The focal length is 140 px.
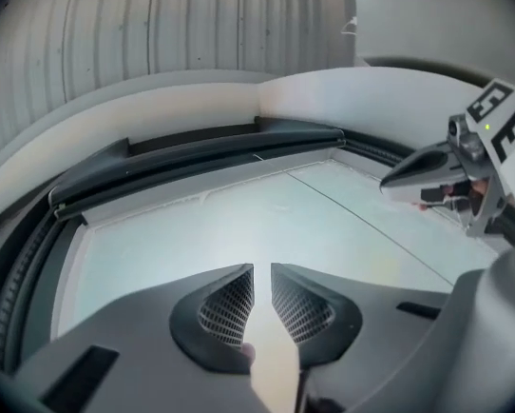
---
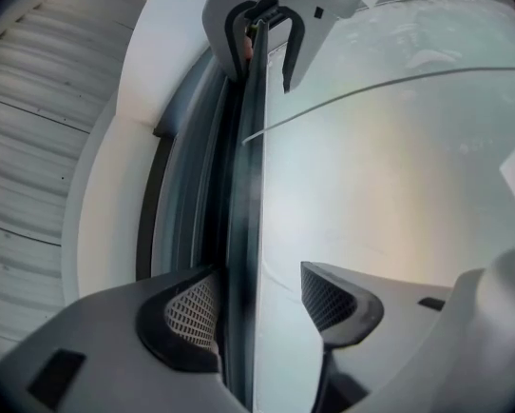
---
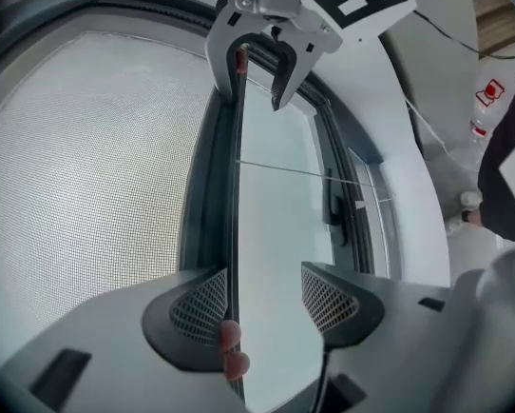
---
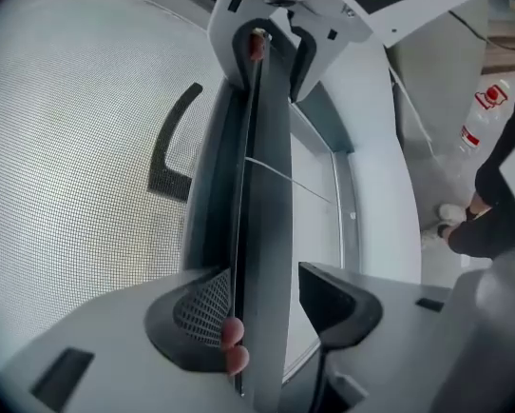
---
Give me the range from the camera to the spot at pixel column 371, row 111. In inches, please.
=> 16.8 inches
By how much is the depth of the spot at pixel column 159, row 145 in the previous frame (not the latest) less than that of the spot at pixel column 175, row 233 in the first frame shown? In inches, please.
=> 2.2 inches
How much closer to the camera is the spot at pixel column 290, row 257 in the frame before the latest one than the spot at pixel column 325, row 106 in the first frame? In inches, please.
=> 10.3 inches
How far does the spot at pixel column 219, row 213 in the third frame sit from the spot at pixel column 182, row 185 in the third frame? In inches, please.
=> 4.0 inches
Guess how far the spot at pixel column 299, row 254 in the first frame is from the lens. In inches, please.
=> 7.4 inches
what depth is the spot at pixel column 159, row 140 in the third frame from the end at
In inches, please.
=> 26.5 inches
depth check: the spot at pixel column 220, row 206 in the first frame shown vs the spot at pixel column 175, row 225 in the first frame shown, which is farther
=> the spot at pixel column 220, row 206 in the first frame shown
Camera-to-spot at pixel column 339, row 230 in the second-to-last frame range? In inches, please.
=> 11.7 inches
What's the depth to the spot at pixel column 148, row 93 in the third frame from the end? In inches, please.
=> 16.8 inches
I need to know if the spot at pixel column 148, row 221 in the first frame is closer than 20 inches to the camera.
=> yep
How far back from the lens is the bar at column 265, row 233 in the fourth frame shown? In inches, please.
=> 4.5 inches
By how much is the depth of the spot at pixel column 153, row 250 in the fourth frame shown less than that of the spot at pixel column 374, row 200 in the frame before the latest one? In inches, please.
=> 24.4 inches
